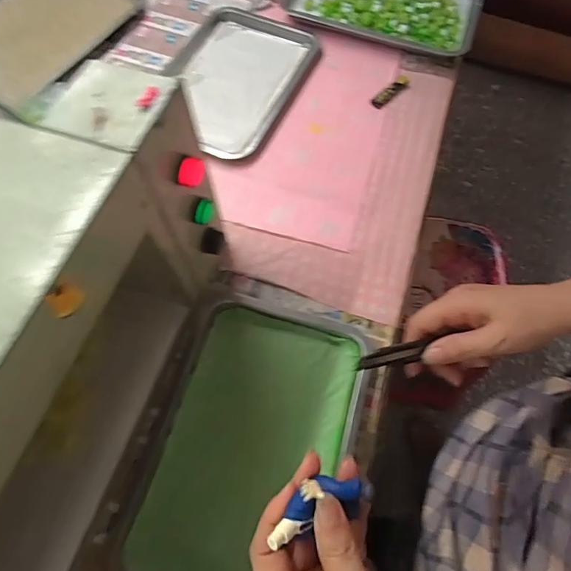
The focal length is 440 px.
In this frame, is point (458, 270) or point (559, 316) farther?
point (458, 270)

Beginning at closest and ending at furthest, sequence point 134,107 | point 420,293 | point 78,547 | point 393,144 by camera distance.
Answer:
point 134,107 → point 78,547 → point 393,144 → point 420,293

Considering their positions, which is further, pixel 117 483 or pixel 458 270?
pixel 458 270

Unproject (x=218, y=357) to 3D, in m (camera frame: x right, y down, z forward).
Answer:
(-0.078, 0.083, 0.542)

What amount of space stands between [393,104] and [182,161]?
43.4cm

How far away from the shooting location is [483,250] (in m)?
0.875

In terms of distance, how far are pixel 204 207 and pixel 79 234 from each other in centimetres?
17.4

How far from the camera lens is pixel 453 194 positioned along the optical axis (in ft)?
4.690

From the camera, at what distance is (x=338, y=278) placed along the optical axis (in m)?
0.574

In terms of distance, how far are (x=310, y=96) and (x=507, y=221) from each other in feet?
3.290

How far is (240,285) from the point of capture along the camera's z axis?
57.1 cm

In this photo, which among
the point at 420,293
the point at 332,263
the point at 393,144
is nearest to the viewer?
the point at 332,263

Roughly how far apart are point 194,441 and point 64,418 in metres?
0.138

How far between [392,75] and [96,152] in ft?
1.817

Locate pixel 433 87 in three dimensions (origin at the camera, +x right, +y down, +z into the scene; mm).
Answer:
(245, -329, 687)

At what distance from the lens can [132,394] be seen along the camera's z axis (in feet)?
1.721

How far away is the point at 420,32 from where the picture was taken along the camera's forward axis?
2.318 ft

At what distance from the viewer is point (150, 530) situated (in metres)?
0.461

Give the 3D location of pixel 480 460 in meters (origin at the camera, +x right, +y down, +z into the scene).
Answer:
(0.222, 0.195, 0.508)

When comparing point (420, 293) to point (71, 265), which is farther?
point (420, 293)

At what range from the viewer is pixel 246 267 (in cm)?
57.9

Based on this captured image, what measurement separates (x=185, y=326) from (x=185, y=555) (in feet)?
0.748

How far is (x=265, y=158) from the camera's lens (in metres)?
0.637
